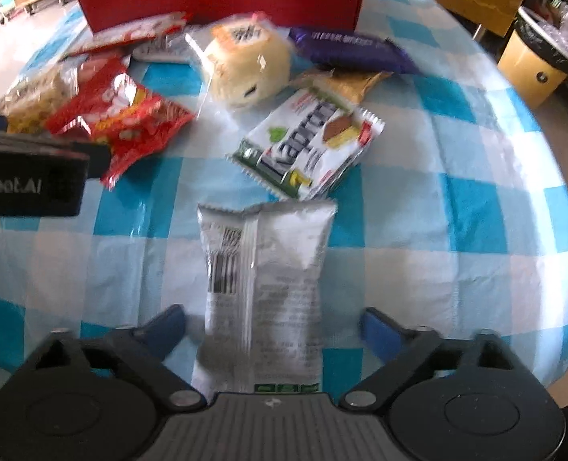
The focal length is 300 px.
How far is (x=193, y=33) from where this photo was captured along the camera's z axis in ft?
0.547

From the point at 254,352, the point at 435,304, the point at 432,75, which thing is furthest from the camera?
the point at 432,75

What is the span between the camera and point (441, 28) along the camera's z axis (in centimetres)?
26.0

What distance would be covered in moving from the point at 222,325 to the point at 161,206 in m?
0.083

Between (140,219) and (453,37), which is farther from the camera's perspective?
(453,37)

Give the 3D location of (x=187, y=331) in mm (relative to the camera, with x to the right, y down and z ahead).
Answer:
(-51, 53, 144)

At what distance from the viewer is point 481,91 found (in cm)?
21.7

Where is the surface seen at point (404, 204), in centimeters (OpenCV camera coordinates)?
(7.3, -1.6, 17.0)

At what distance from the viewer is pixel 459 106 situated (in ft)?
0.674

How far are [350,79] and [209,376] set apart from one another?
20.3 centimetres

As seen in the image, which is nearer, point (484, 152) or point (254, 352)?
point (254, 352)

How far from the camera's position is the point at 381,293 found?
15.2 cm

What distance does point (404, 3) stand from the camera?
0.282 meters

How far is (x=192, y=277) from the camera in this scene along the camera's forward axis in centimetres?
15.4

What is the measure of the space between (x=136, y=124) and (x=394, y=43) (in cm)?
23.1

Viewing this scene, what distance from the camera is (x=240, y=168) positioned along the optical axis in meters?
0.174

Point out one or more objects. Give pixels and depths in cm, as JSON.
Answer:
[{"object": "silver packet", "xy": [265, 278], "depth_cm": 13.0}]

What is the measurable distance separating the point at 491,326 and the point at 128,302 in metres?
0.221
